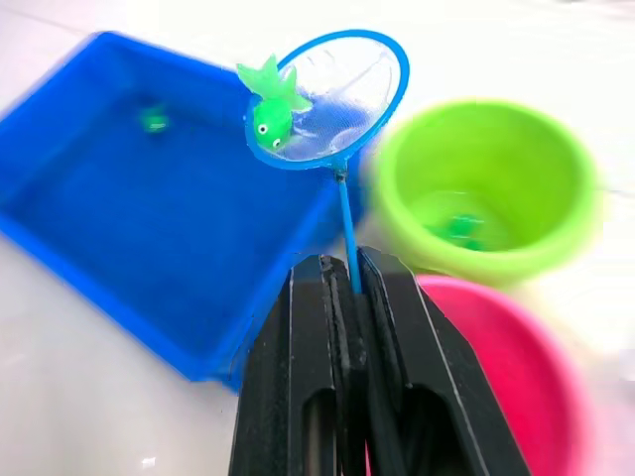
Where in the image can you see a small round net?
(337, 94)

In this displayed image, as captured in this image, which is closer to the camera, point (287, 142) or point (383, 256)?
point (383, 256)

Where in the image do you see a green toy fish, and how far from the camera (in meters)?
(270, 104), 0.172 meters

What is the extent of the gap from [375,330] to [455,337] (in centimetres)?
1.3

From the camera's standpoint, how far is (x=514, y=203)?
9.95 inches

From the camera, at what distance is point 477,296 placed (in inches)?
6.70

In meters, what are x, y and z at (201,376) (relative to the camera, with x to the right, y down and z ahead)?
(-0.058, 0.070, 0.193)

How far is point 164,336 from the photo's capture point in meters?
0.206

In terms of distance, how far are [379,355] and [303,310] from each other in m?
0.015

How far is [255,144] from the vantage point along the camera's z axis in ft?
0.565

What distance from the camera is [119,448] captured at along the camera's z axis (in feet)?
0.829

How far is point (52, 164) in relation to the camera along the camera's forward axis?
0.354 meters

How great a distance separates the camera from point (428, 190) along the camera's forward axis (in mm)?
271

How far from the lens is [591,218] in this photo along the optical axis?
0.190 metres

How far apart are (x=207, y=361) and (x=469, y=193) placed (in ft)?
0.664

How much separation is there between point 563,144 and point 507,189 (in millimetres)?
49

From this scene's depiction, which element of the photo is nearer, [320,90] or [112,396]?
[320,90]

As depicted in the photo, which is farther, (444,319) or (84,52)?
(84,52)

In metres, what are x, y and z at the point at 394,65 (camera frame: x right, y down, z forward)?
(0.032, -0.071, 0.163)
